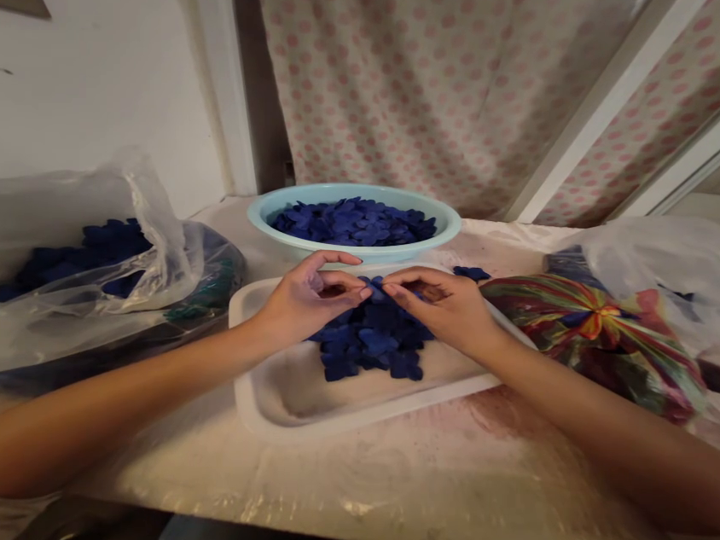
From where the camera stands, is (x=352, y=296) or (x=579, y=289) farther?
(x=579, y=289)

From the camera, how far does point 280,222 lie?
436mm

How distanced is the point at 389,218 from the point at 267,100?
0.568 m

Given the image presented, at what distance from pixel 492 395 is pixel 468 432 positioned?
0.059 metres

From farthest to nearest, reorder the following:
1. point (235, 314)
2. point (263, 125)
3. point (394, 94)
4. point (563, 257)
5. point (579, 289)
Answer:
point (263, 125)
point (394, 94)
point (563, 257)
point (579, 289)
point (235, 314)

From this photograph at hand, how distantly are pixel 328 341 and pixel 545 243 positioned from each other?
60.4 centimetres

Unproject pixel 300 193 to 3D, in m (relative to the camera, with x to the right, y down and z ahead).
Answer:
(-0.112, -0.189, 0.482)

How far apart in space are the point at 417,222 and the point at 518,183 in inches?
18.67

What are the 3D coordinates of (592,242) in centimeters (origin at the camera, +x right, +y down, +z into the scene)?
(32.9, -5.4, 40.2)

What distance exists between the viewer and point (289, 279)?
0.220 meters

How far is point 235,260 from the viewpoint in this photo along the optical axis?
0.354 meters

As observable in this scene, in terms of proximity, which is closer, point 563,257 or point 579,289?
point 579,289

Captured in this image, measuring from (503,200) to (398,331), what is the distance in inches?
28.44

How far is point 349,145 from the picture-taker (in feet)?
2.318

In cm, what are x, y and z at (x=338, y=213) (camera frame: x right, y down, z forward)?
(-3.6, -12.3, 42.6)

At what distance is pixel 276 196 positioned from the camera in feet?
1.518

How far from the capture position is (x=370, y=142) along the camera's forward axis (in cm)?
69.4

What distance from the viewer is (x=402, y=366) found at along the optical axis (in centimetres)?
31.5

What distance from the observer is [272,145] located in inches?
29.81

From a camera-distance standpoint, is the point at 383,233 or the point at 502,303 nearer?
the point at 502,303

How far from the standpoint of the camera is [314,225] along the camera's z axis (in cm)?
45.6

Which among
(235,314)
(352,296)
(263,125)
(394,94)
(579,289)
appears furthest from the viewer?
(263,125)

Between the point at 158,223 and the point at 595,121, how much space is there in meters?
0.829
